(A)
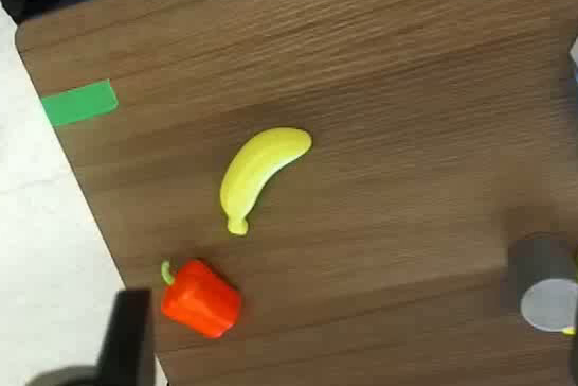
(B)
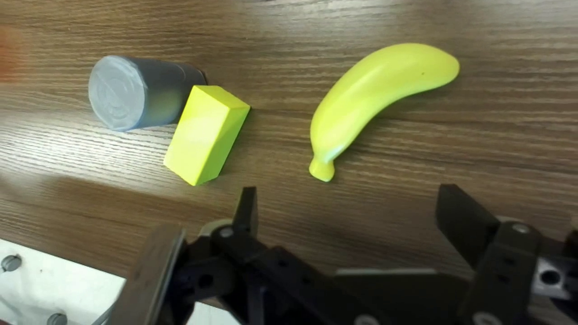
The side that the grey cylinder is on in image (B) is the left.
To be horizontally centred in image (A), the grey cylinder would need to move left.
